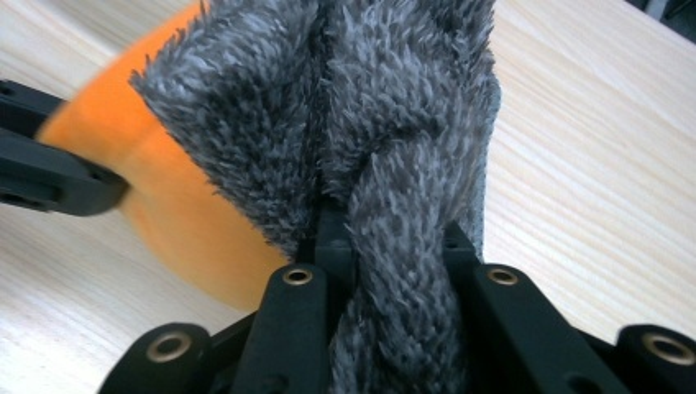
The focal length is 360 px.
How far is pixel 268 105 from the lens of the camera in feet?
0.240

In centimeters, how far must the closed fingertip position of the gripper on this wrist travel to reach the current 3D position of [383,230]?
3.9

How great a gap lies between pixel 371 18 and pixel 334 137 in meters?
0.026

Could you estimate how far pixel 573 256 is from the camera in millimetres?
228

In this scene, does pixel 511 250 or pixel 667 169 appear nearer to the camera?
pixel 511 250

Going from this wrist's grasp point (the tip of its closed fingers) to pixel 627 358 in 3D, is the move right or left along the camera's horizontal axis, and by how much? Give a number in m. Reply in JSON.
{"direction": "right", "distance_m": 0.035}

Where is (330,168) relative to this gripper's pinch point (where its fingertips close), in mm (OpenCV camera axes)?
(-13, -13, -29)

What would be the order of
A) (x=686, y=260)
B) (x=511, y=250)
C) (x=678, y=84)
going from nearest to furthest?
(x=511, y=250) → (x=686, y=260) → (x=678, y=84)

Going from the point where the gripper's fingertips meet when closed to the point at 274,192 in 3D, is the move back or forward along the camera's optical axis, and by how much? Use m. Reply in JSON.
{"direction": "back", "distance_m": 0.031}

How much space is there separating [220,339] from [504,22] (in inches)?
12.92

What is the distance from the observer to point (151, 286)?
0.557 ft

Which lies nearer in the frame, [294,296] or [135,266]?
[294,296]

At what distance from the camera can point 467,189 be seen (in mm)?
83

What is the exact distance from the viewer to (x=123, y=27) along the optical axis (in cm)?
21.8

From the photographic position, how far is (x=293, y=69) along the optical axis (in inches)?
2.93

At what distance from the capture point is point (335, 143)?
8.0 cm

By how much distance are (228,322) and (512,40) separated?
0.970 feet

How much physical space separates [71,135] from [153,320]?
10.5 centimetres

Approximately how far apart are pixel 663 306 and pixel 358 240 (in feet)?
0.858

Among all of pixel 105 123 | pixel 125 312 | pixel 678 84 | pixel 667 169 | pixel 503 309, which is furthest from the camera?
pixel 678 84

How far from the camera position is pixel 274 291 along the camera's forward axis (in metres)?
0.066

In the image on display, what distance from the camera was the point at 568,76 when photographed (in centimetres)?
29.0

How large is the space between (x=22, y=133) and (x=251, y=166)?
9.3 centimetres

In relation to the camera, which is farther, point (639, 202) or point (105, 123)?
point (639, 202)

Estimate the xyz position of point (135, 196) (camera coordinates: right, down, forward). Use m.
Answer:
(-0.057, 0.000, 0.096)

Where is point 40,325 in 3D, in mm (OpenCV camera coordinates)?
(-135, 57, 155)

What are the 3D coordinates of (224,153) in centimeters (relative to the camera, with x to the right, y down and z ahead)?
(-2.5, -0.9, 7.2)
